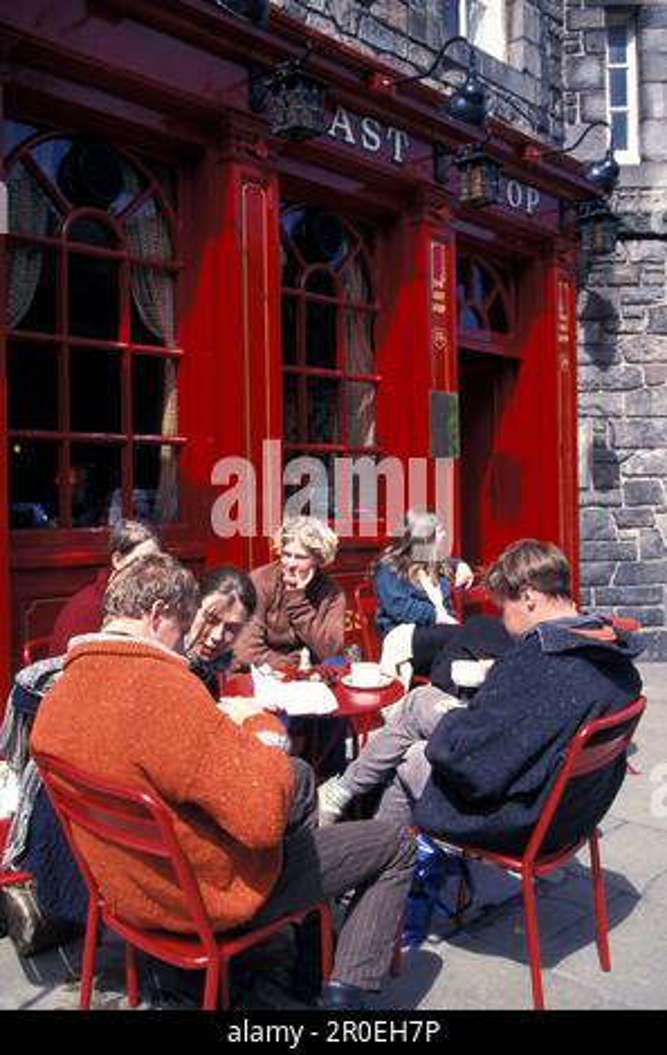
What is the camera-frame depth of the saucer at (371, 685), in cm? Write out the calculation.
Edge pixels: (341, 681), (391, 684)
True size parallel to the image plane: about 18.3 cm
Size in the image = sqrt((391 - 341)^2 + (684 - 681)^2) = 50 px
Focal length: about 970 px
Distance = focal length * true size / size in the image = 970 * 18.3 / 50 = 355.0 cm
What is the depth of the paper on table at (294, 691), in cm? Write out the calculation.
Edge pixels: (252, 687), (338, 704)
True size parallel to the image plane: about 28.8 cm
Size in the image = sqrt((338 - 252)^2 + (704 - 687)^2) = 88 px
Distance = focal length * true size / size in the image = 970 * 28.8 / 88 = 317.5 cm
